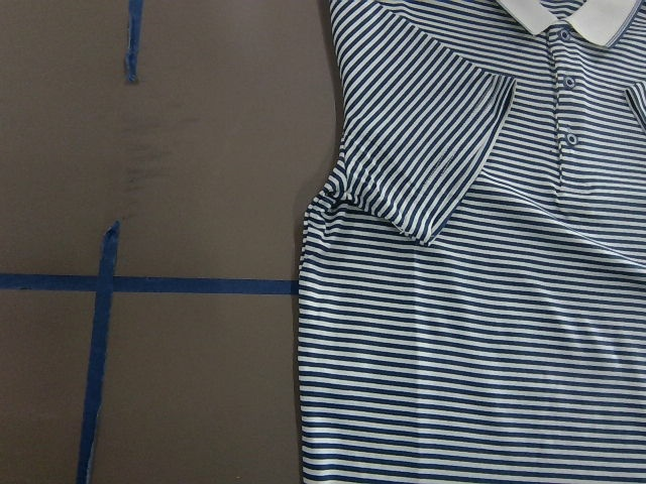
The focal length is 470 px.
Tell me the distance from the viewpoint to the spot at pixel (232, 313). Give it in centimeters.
31.1 centimeters
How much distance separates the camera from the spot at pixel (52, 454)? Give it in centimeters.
27.5 centimeters
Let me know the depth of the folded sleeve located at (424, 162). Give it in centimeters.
35.7 centimeters
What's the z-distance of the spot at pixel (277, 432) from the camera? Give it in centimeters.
29.8 centimeters
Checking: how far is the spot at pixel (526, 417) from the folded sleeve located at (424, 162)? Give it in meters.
0.196 meters
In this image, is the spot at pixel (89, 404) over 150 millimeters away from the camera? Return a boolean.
true
